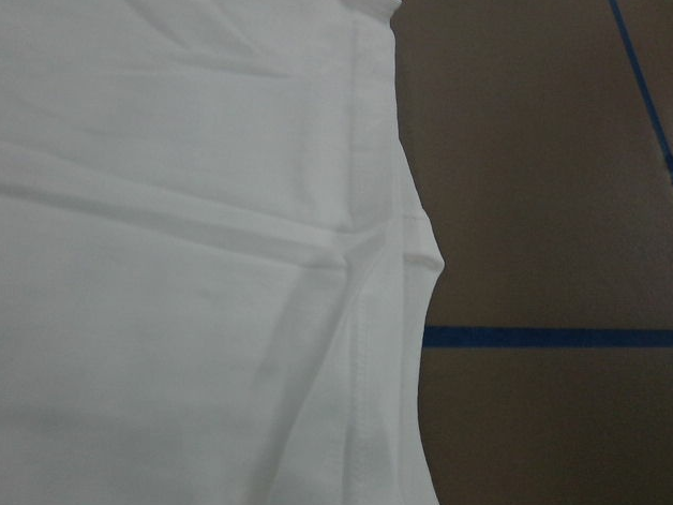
(1) Quick one: depth of the surface at (x=577, y=69)? I need it in cm.
Solution: 36.3 centimetres
(2) The surface at (x=31, y=189) to the surface at (x=566, y=428), how far? I need it in cm.
Solution: 25.3 centimetres
(3) Figure out the depth difference between the surface at (x=361, y=328) and the closer surface at (x=92, y=350)
I need it in cm.
Solution: 4.4 centimetres
(4) i need the depth for the surface at (x=423, y=94)
I need it in cm.
Solution: 28.6 centimetres
(5) Tell me the distance from the camera to the surface at (x=404, y=149). I need it in cm.
Solution: 26.3 centimetres
(6) Kindly provide the distance between the surface at (x=92, y=350) and the surface at (x=404, y=149). I need it in cm.
Solution: 17.6 centimetres
